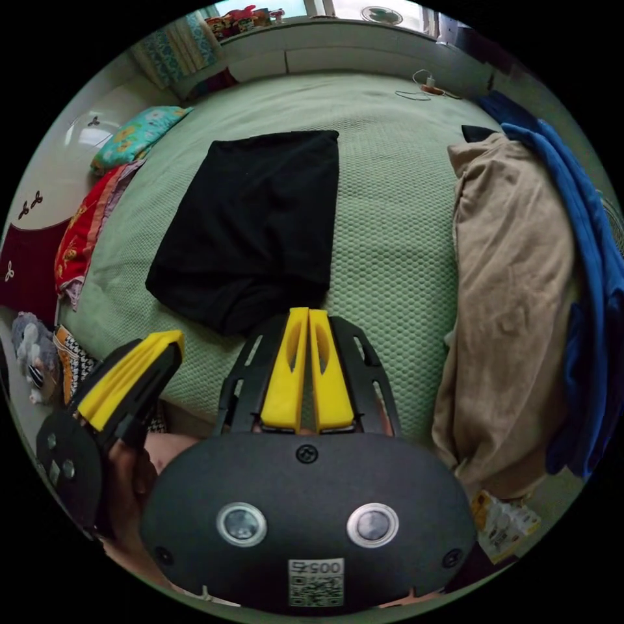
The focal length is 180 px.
Quick one: depth of point (x=233, y=225) (inches)?
=> 7.7
Quick one: depth of point (x=422, y=261) (inches)?
=> 6.8
Quick one: depth of point (x=315, y=258) (inches)?
=> 7.2
Quick one: depth of point (x=333, y=182) (inches)?
=> 7.9
Quick one: depth of point (x=443, y=279) (inches)?
=> 6.5
Quick one: depth of point (x=199, y=330) (inches)?
=> 8.0
Point (x=295, y=271) is how far from the camera (inches)?
=> 6.9
